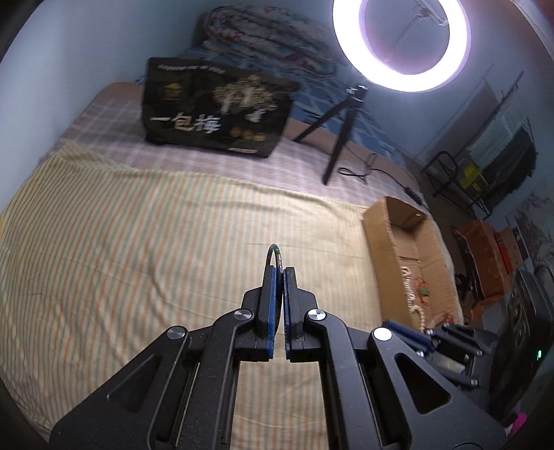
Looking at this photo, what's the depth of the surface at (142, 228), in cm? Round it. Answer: 22 centimetres.
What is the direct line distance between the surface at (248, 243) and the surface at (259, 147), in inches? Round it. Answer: 7 inches.
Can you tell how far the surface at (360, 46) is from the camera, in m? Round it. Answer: 0.23 metres.
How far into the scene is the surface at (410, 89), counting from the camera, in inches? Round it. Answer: 11 inches.
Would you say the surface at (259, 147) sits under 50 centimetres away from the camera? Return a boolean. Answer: True
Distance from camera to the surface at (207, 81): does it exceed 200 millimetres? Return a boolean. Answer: True
